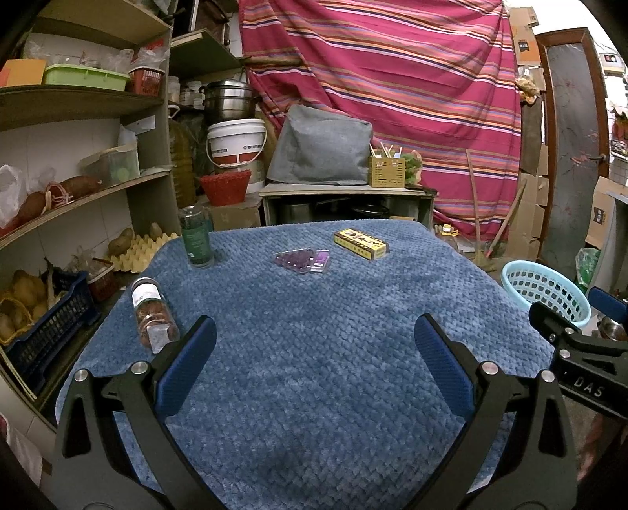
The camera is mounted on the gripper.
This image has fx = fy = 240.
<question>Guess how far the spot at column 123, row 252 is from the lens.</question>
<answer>approximately 69.7 centimeters</answer>
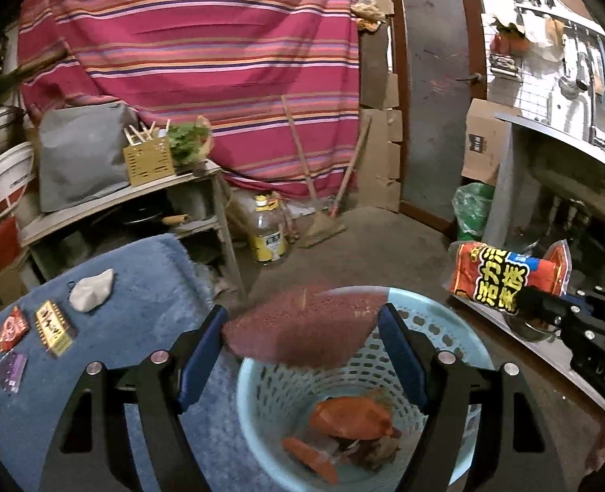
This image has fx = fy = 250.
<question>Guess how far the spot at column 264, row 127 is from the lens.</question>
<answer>approximately 115.3 centimeters</answer>
